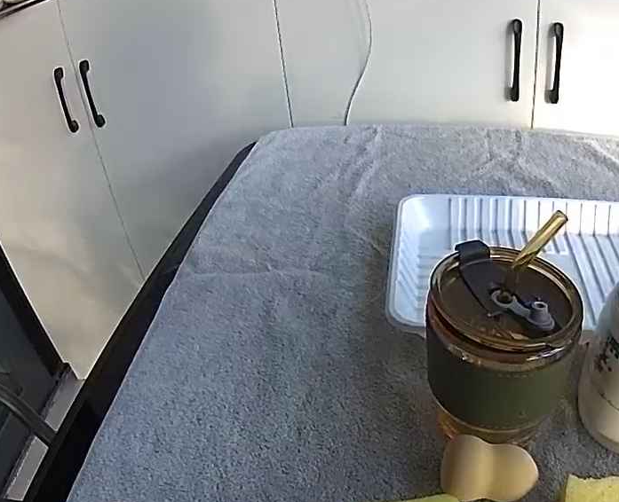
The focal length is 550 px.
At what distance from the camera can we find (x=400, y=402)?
1.179ft

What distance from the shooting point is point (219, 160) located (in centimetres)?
95.0

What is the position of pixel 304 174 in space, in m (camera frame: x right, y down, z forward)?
(-0.008, -0.095, 0.674)

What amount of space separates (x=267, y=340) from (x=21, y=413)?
1.452ft

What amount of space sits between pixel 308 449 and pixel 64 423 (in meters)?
0.209

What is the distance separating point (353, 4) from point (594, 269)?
1.709 feet

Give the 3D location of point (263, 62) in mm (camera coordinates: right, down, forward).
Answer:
(-77, -300, 831)

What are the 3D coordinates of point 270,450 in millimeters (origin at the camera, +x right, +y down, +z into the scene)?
(-28, 130, 345)

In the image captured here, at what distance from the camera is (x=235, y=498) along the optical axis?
0.318 metres

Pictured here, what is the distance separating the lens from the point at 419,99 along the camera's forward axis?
32.09 inches

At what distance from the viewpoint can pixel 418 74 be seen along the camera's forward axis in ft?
2.600

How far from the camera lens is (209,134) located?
0.923 meters

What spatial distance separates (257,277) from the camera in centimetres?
50.4

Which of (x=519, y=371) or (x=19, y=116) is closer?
(x=519, y=371)

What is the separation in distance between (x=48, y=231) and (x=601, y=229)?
107.8 centimetres

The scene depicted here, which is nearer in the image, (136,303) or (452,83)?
(136,303)

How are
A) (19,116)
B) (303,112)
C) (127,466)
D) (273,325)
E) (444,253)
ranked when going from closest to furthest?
(127,466), (273,325), (444,253), (303,112), (19,116)

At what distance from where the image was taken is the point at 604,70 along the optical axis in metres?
0.711

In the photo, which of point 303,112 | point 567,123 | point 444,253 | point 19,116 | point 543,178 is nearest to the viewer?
point 444,253

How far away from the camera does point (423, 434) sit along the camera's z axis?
1.105ft

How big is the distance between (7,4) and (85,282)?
2.139 feet

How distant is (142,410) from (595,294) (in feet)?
1.259

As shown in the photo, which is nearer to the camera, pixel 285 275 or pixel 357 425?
pixel 357 425
